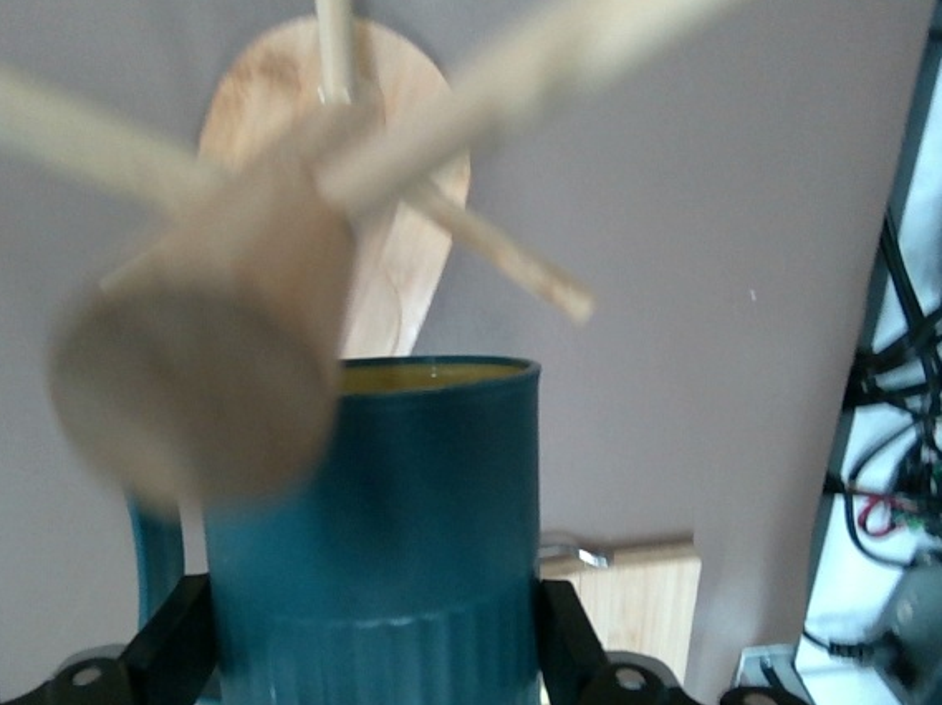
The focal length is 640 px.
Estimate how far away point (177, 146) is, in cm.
31.7
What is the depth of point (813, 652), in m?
0.519
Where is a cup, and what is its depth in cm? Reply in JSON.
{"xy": [373, 588], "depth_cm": 11.2}
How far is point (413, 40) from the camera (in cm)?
29.9
